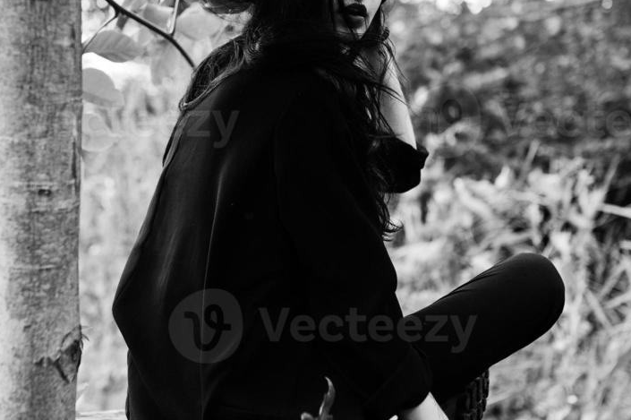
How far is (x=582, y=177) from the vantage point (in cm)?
381

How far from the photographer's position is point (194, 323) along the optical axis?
1.61 meters

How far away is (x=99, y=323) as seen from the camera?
4050 mm

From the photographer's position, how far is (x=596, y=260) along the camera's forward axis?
3976mm

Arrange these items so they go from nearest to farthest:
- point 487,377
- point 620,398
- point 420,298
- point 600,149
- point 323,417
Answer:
point 323,417 < point 487,377 < point 620,398 < point 420,298 < point 600,149

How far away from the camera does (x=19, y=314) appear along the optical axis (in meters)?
1.27

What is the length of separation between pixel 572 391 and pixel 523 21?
2.99m

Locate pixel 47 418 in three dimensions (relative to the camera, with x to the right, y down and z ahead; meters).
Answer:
(-0.35, 0.27, 1.30)

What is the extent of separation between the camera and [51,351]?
1.30 metres

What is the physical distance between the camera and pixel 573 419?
10.8 ft

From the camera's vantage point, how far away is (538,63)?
579cm

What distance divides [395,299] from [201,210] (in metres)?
0.34

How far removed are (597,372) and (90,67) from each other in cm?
201

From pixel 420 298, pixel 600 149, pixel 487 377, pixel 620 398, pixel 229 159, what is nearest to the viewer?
pixel 229 159

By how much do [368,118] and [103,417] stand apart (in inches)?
35.8

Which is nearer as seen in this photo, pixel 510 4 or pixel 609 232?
pixel 609 232

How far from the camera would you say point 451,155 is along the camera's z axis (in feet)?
17.3

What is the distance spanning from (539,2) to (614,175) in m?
1.11

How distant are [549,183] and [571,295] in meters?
0.45

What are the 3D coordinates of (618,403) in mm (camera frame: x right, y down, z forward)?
(936, 596, 3214)

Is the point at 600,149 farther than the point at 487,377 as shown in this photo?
Yes

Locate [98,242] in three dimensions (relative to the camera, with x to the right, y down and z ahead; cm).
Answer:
(-94, 14, 434)

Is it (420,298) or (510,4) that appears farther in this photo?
(510,4)
